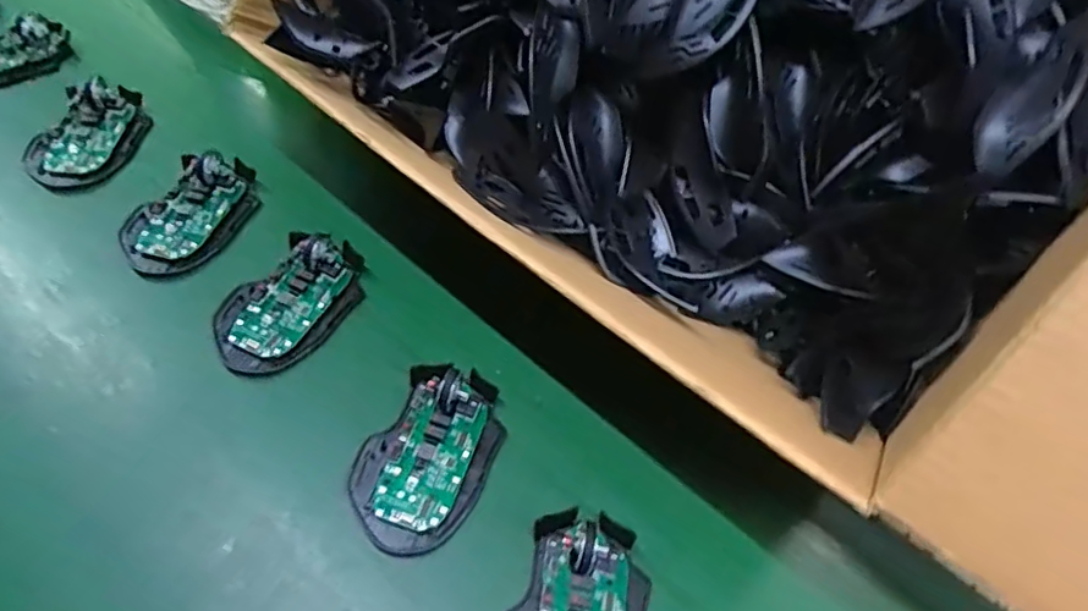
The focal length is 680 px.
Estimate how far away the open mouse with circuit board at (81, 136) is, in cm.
53.9
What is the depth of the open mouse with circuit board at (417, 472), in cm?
40.3
